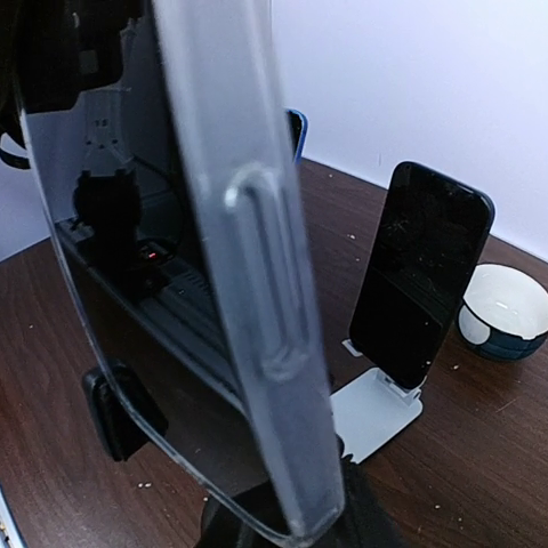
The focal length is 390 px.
To protect a centred gripper from the white-and-blue bowl located at [507, 316], on which side should a bumper pad go, left or right?
Answer:
right
Would a gripper entering from the left border of the photo reach the white-and-blue bowl located at [507, 316] sooner than one entering from the right border?
Answer:
no
From the camera's view, which side of the phone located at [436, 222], right or left, is nearer to the gripper?
Answer:
left
